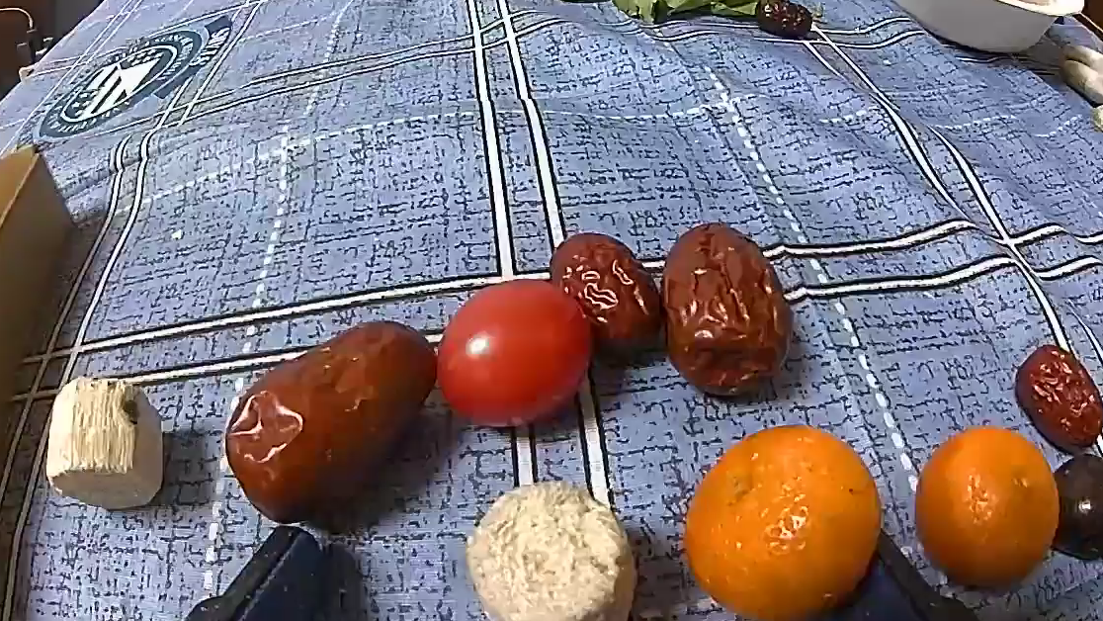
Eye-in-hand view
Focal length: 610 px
Which way should the gripper drift, right or left, to steer clear of the big tangerine at [783, 523]?
=> Left
If the long red date at [328, 419] stays put and the big tangerine at [783, 523] is nudged so they separate, which way is the big tangerine at [783, 523] nudged, right or left, as the camera sees it?
=> Right
If my eyes are on the cherry tomato at [513, 353] and I'm where the camera is, should I glance right or left to spot the smaller date at [1060, 395]?
=> Right
If the dark round fruit at [1091, 506] were slid straight up to the top edge of the photo, would it still be in the left half?
=> No
Looking at this photo's reflection in a mirror, which side of the picture is the smaller date at [1060, 395] on, left or right?
=> Left
